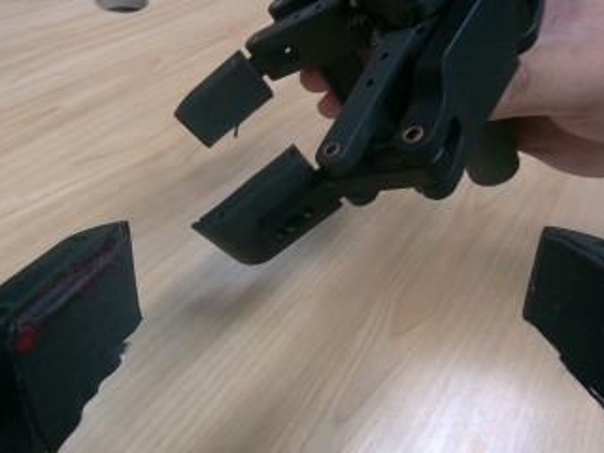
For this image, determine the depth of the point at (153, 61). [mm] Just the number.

352

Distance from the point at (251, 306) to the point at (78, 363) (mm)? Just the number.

164

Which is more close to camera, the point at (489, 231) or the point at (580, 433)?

point at (580, 433)

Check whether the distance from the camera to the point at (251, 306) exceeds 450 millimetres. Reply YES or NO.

NO

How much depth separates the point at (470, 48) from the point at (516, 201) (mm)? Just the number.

206

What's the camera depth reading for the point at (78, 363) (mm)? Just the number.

65

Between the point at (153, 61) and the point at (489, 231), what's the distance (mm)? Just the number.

306

